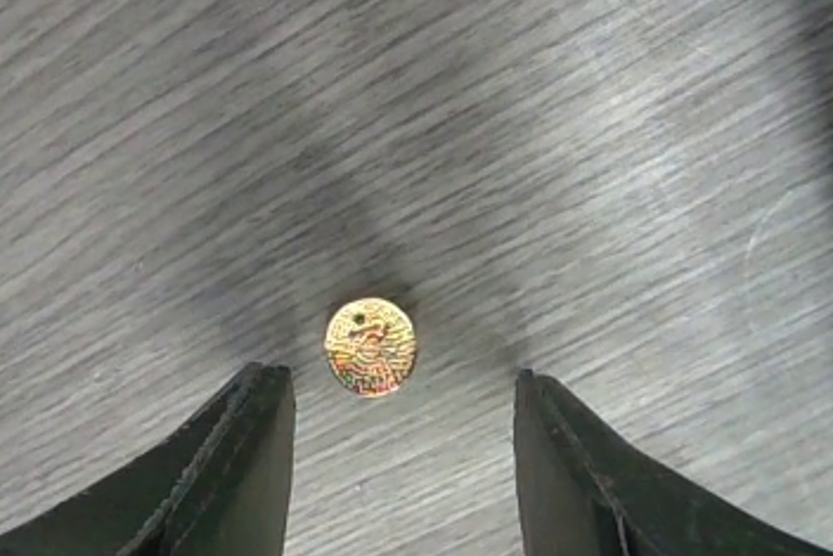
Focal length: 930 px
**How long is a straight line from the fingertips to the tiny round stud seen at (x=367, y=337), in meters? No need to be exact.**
Estimated at 0.01 m.

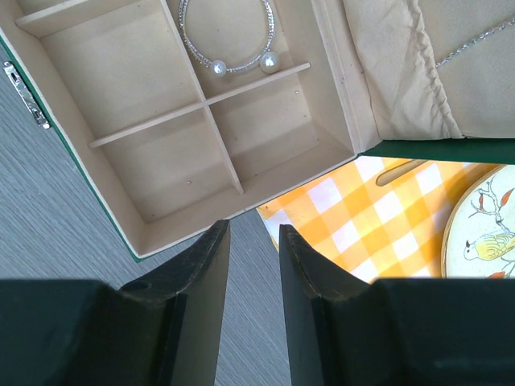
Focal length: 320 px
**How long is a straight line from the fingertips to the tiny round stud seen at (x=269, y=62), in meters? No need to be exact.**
Estimated at 0.14 m.

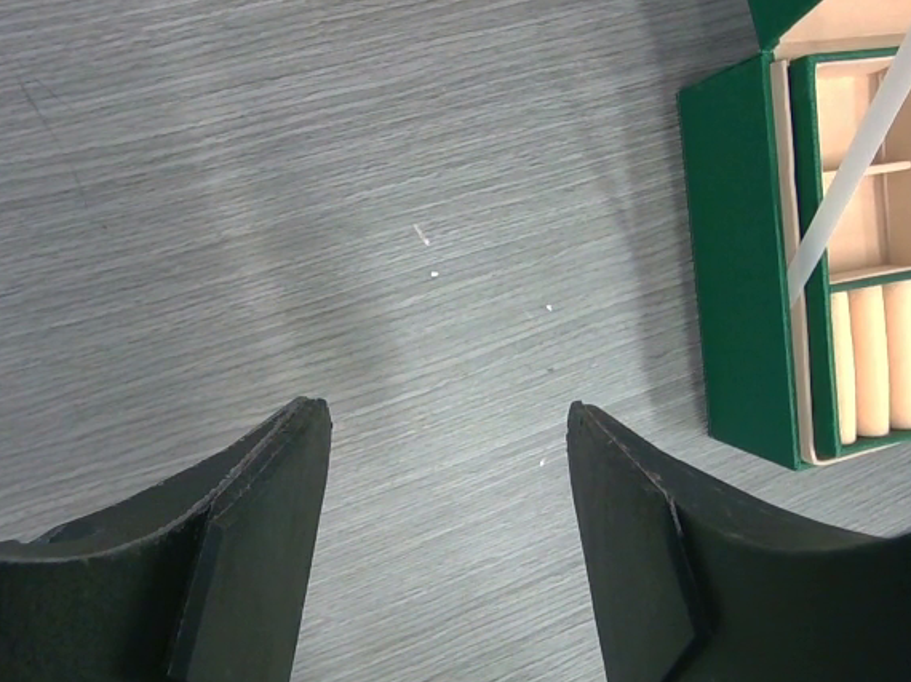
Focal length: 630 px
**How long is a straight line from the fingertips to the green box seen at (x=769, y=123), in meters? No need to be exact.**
Estimated at 0.19 m.

